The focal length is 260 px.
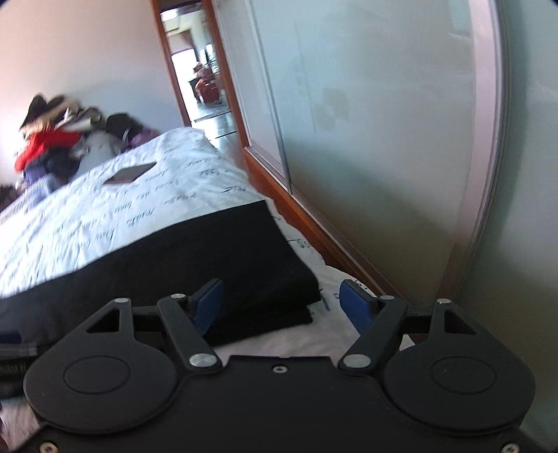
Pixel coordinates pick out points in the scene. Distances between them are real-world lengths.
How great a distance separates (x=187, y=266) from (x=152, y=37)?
267.1cm

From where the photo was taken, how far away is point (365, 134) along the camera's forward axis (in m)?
0.44

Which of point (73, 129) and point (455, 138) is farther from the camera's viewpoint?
point (73, 129)

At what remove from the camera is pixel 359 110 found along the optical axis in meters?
0.42

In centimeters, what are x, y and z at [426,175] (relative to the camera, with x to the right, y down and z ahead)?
(20.7, -7.6, 33.3)

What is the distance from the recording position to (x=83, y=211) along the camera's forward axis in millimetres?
384

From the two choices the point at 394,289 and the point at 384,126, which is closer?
the point at 384,126

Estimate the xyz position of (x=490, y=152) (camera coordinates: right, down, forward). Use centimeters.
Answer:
(21.3, -7.8, 19.8)

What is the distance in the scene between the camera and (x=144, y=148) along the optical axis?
64.4cm

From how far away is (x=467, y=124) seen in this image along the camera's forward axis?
0.751 feet

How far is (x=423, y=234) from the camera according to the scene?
382mm

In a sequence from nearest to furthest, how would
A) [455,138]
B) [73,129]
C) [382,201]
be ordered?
[455,138] < [382,201] < [73,129]

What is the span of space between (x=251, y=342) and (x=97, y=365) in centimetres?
10.7

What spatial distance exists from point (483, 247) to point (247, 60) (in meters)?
1.08

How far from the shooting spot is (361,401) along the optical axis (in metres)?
0.04

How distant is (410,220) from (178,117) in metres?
2.52

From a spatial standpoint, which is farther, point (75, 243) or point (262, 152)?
point (262, 152)

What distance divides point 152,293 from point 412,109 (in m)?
0.38

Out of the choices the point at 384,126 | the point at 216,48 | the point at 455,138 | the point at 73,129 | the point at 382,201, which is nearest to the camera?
the point at 455,138

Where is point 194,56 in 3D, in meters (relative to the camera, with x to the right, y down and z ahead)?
(-1.466, -2.766, 3.335)

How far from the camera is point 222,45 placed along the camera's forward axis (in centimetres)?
124.1

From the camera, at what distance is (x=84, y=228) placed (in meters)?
0.32

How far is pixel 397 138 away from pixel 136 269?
392 millimetres
